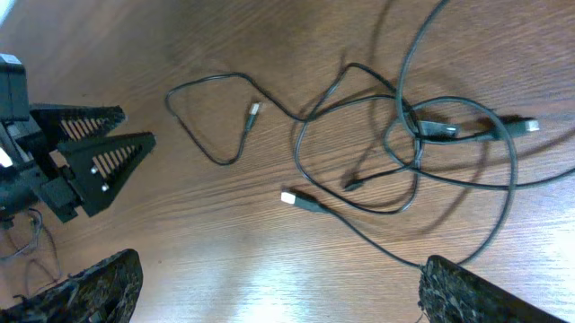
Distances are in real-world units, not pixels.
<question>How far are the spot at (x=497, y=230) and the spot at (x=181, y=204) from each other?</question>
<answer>0.357 meters</answer>
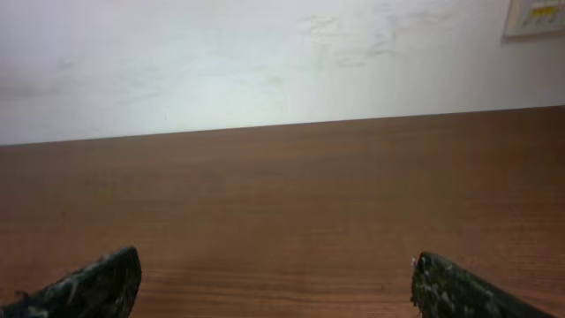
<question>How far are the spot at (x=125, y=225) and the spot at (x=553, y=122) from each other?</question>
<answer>0.714 meters</answer>
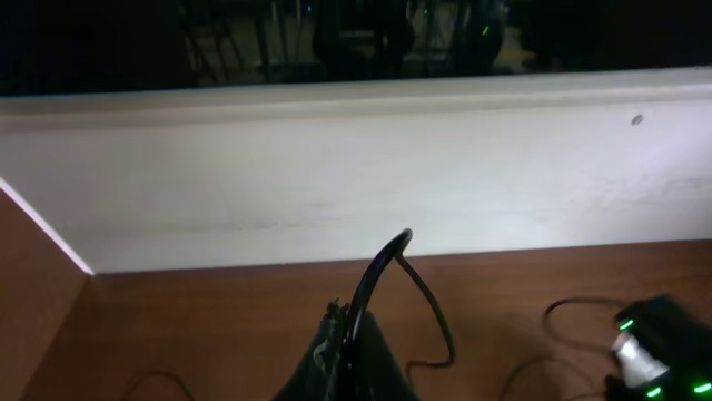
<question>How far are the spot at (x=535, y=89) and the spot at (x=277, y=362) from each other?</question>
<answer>0.618 meters</answer>
